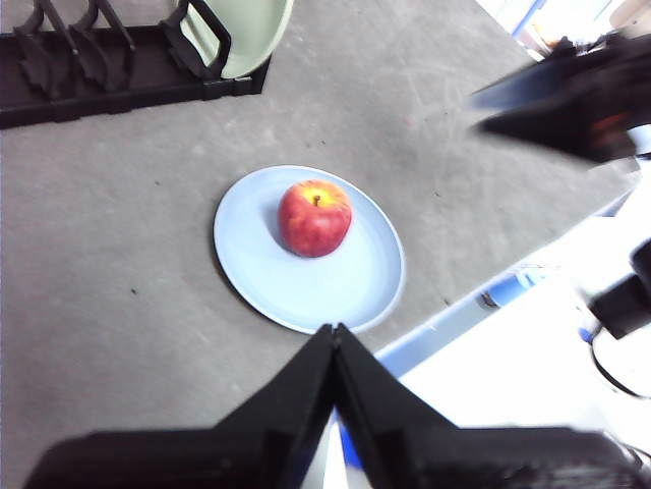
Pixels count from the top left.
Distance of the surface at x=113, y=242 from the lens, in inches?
The surface at x=113, y=242 sits about 16.1 inches away.
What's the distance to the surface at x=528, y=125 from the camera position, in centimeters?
It's about 33.5 centimeters away.
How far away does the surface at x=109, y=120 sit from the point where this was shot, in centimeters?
About 47.8 centimeters.
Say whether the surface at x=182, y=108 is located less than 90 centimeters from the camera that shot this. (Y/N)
Y.
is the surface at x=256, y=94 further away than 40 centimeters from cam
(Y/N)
Y.
